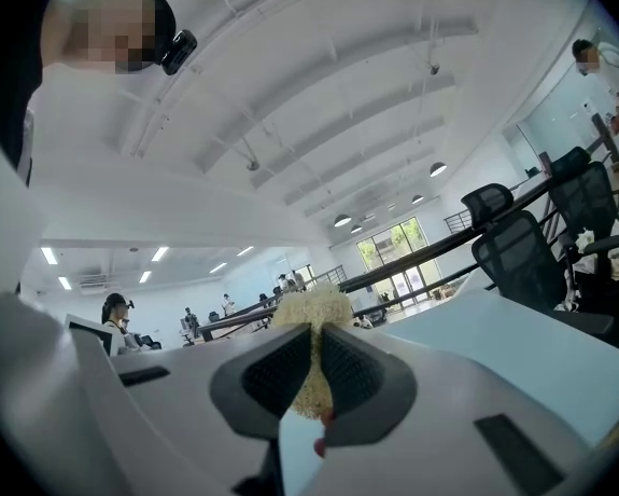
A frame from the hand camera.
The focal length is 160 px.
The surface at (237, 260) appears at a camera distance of 6.38 meters.
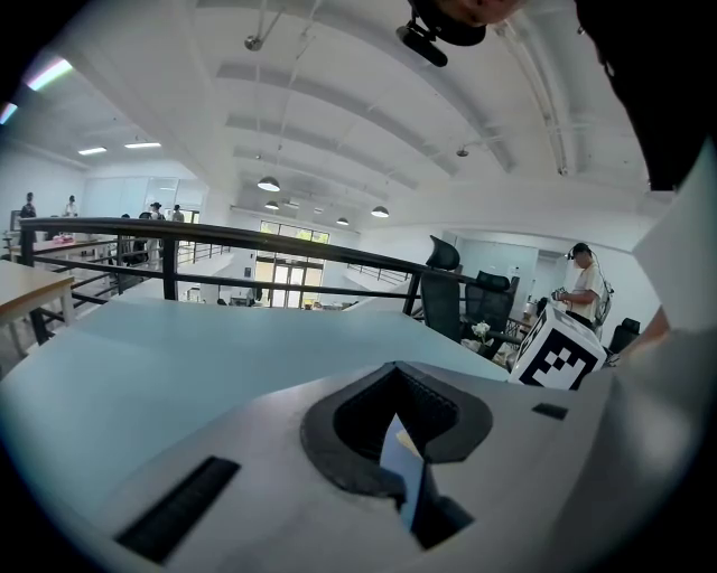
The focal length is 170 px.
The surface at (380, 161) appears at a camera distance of 4.18 meters.
